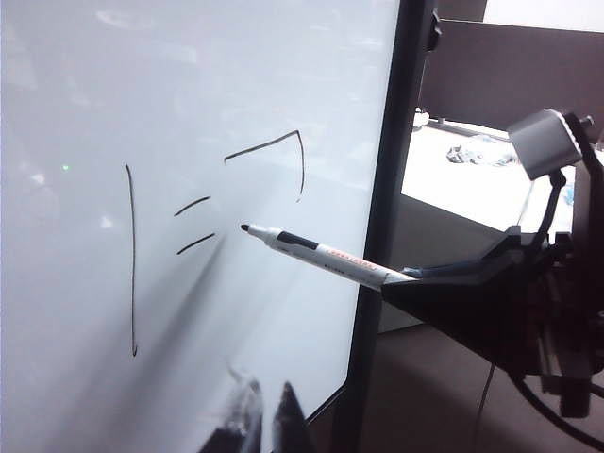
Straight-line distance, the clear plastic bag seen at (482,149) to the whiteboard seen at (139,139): 113.4 cm.
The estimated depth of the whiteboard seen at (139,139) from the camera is 23.2 cm.
